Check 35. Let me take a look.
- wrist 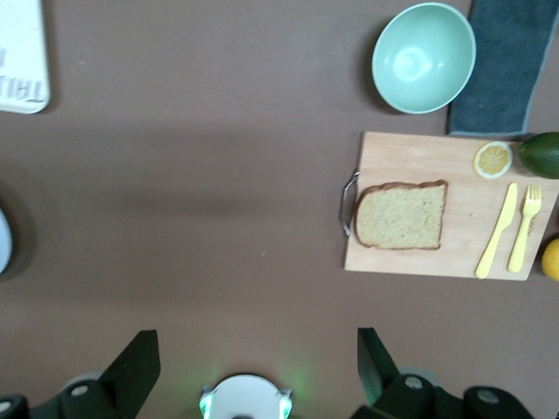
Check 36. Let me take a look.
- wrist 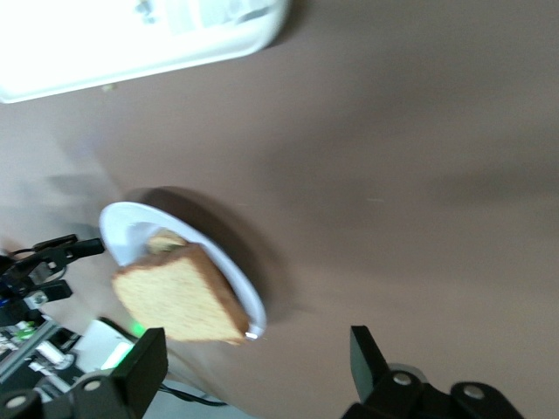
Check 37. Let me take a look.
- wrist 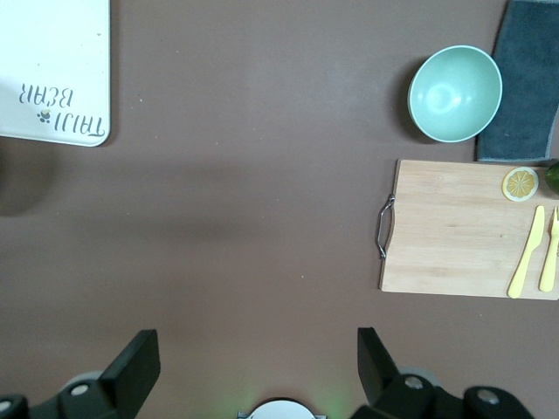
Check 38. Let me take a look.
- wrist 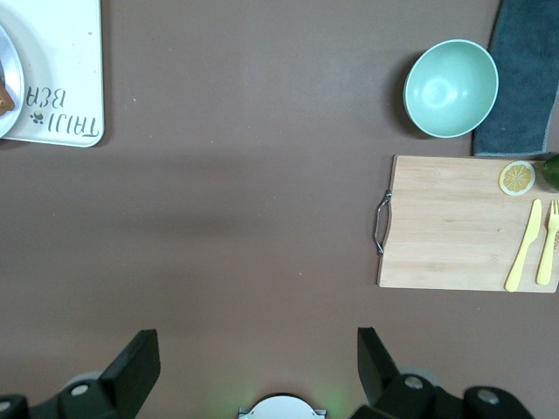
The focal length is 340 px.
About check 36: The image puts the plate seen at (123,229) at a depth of 0.389 m.
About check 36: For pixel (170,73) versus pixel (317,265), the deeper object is pixel (317,265).
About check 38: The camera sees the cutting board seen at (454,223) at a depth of 0.579 m.
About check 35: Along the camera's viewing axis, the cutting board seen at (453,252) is 0.578 m out.
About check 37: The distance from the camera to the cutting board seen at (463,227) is 0.578 m.
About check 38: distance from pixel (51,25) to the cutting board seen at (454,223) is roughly 0.708 m
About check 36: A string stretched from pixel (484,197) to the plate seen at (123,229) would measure 0.359 m.
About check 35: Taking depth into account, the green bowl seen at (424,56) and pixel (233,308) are 0.515 m apart.
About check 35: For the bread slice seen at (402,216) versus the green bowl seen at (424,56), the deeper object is the bread slice.
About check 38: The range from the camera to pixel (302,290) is 0.618 m.
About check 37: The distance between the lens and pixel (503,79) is 0.525 m.
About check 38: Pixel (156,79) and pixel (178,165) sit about 0.135 m from each other.
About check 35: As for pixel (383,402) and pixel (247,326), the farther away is pixel (247,326).
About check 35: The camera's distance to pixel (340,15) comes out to 0.466 m.
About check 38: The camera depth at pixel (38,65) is 0.510 m.
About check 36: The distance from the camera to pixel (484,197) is 0.196 m.
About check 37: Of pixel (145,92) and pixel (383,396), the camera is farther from pixel (145,92).
